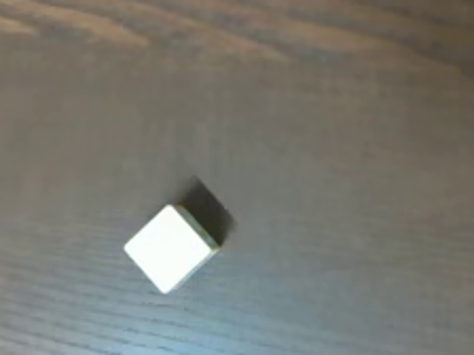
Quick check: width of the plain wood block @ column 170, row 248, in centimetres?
3.4 centimetres
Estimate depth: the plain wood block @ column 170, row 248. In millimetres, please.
319 millimetres
